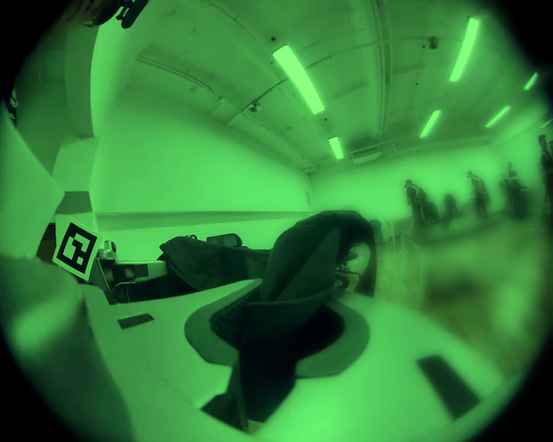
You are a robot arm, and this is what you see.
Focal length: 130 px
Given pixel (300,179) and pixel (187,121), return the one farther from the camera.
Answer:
Probably pixel (300,179).
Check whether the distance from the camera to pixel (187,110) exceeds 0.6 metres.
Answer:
Yes
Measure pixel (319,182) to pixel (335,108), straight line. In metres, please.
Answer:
About 2.73 metres.
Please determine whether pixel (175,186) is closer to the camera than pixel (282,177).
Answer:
Yes
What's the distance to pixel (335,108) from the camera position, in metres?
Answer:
Pixel (335,108) sits about 2.09 metres away.
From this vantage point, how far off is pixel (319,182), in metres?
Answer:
Maybe 4.63 metres.
